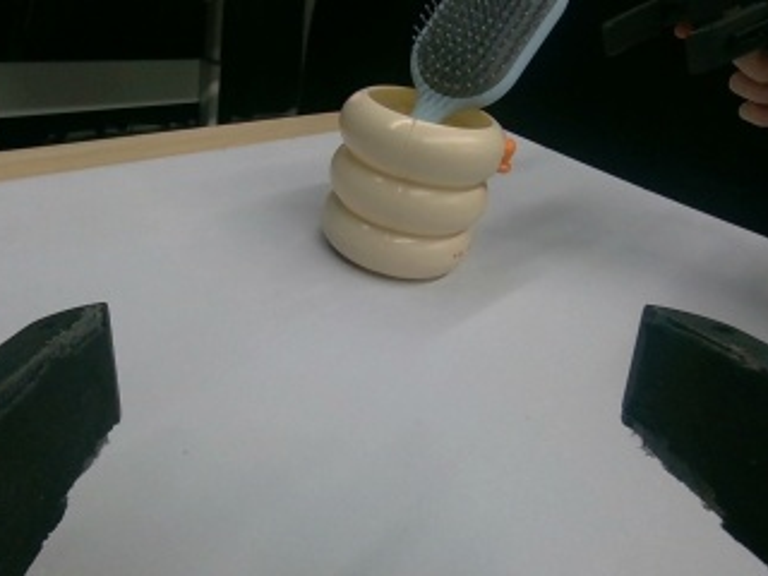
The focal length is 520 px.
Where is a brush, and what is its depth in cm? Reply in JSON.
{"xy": [481, 37], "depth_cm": 30.5}
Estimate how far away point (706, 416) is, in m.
0.07
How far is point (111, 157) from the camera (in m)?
0.46
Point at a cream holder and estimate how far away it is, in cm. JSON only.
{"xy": [414, 166], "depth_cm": 28.8}
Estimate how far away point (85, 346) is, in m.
0.08
